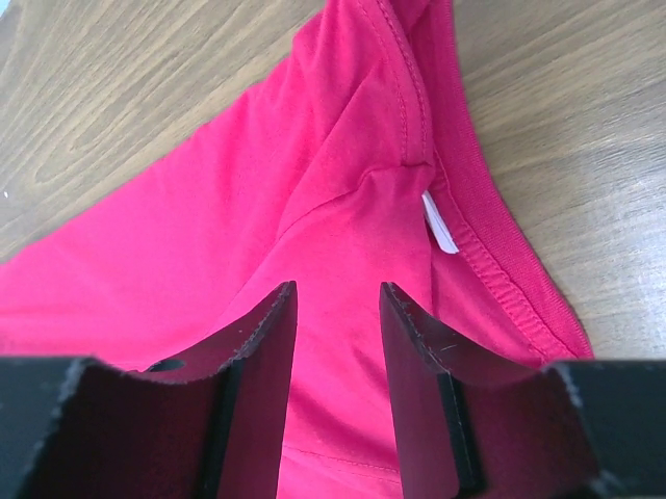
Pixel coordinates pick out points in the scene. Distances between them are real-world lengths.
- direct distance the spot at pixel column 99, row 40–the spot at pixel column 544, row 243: 27.6 cm
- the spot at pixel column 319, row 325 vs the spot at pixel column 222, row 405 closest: the spot at pixel column 222, row 405
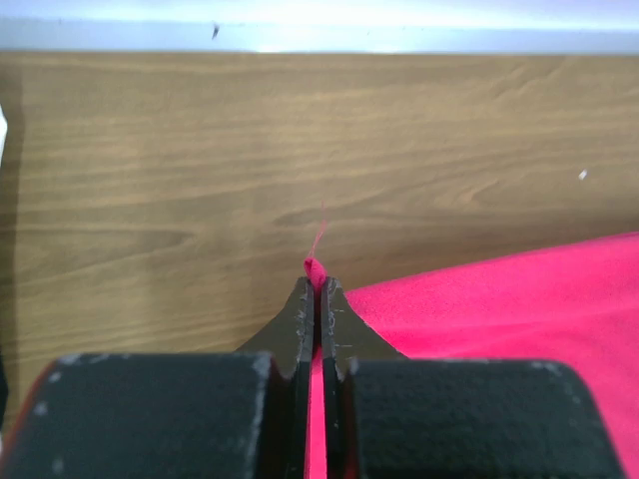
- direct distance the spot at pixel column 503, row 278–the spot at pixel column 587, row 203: 10.0 cm
